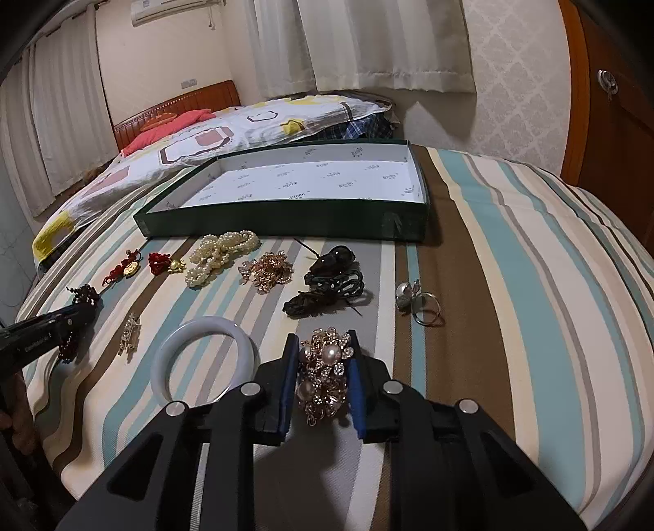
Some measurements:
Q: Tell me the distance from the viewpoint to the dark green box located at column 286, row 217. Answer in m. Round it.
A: 0.20 m.
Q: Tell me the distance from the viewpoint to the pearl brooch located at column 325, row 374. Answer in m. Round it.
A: 0.10 m.
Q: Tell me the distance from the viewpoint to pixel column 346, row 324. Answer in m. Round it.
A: 0.14 m.
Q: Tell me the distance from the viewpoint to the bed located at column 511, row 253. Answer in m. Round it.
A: 0.16 m.
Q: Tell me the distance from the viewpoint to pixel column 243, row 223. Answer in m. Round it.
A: 0.22 m.
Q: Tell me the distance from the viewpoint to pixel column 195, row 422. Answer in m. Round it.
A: 0.06 m.
